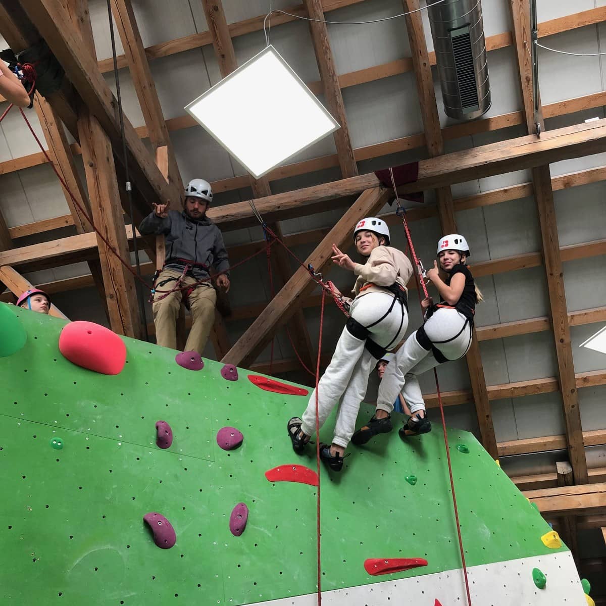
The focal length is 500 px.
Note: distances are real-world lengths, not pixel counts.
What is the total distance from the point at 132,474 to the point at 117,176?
2291 mm

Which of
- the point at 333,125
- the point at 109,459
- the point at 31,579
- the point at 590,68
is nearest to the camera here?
the point at 31,579

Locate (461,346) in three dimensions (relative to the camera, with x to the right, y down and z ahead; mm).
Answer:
(782, 215, 2484)

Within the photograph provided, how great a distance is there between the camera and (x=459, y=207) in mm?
4055

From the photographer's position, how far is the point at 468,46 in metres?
3.09

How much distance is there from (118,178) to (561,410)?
4.21 meters

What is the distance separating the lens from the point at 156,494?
1.82m

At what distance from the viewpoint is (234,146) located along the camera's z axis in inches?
115

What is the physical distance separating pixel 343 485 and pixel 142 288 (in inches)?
112

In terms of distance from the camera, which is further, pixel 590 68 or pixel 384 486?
pixel 590 68

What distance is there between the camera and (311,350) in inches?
179

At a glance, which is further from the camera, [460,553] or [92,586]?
[460,553]

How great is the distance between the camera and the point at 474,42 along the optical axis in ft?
10.1

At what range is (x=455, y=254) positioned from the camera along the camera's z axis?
2.68 m

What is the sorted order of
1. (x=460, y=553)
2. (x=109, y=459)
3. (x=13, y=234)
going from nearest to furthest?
(x=109, y=459)
(x=460, y=553)
(x=13, y=234)

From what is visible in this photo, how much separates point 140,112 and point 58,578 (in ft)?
11.7

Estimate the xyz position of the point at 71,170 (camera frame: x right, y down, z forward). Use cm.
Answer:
(-182, -104, 397)

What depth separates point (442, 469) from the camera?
8.53ft

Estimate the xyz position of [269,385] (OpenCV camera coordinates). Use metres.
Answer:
(-0.17, 0.42, 2.56)

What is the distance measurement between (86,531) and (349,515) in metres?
1.10

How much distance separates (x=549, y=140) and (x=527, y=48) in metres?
0.64

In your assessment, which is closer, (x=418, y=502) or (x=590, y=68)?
(x=418, y=502)

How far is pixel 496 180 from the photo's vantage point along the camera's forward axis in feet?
13.2
